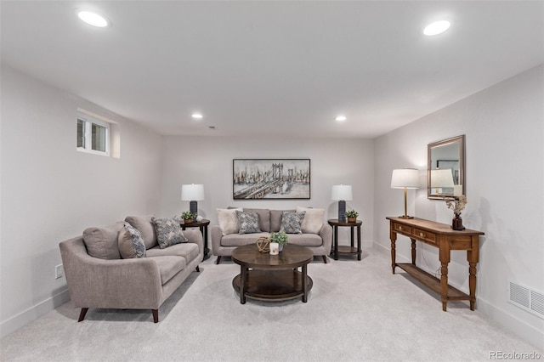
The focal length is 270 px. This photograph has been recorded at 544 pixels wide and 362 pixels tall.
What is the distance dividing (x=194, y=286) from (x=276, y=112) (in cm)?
259

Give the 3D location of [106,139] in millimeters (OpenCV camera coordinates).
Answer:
(-2468, -615, 4016)

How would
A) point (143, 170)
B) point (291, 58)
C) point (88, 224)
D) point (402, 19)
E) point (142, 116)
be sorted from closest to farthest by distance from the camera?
point (402, 19), point (291, 58), point (88, 224), point (142, 116), point (143, 170)

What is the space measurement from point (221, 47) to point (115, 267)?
85.3 inches

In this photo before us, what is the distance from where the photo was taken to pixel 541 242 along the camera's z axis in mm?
2301

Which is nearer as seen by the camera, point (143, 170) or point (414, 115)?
point (414, 115)

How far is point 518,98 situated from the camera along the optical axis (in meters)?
2.49

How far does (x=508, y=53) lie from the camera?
2.11 metres

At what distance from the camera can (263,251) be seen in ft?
11.1

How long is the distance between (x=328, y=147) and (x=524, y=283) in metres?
3.89

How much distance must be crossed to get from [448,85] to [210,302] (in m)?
3.44

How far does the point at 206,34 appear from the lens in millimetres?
1846

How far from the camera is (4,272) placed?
2.35 m

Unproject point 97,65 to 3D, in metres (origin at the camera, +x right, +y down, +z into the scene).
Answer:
(-1.52, -1.00, 2.34)

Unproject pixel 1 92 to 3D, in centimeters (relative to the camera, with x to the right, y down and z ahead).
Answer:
(-233, -77, 232)

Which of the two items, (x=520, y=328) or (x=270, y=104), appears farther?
(x=270, y=104)

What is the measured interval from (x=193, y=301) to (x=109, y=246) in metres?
1.09

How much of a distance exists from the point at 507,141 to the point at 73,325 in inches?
177

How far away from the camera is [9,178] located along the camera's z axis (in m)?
2.39

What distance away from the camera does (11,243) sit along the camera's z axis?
2404 millimetres

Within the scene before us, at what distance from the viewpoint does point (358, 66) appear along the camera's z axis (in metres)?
2.34

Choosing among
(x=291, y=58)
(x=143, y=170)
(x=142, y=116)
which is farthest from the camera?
(x=143, y=170)

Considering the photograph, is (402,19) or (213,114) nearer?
(402,19)
